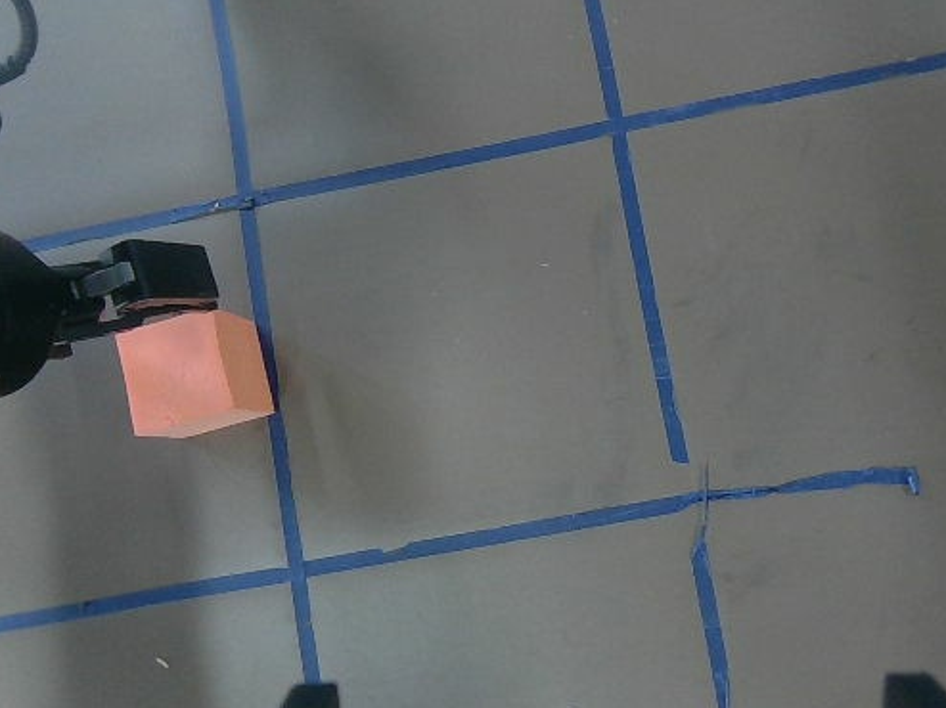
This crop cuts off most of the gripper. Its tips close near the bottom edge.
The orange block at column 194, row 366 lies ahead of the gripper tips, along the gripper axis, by 335 millimetres.
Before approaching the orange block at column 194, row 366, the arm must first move 207 millimetres left and 30 millimetres up.
